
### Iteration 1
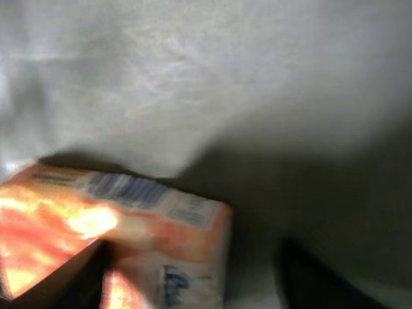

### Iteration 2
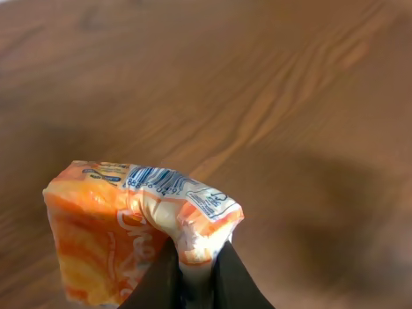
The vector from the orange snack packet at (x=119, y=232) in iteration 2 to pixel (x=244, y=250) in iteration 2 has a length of 8.3 inches.
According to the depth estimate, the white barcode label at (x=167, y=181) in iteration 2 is 3.7 inches from the camera.

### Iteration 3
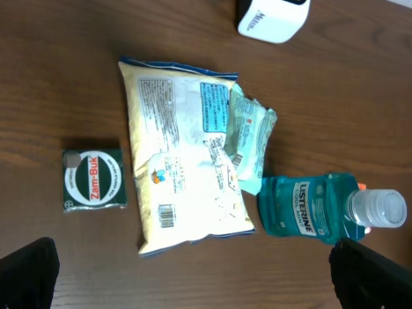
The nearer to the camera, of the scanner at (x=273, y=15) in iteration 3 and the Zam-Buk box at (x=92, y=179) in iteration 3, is the Zam-Buk box.
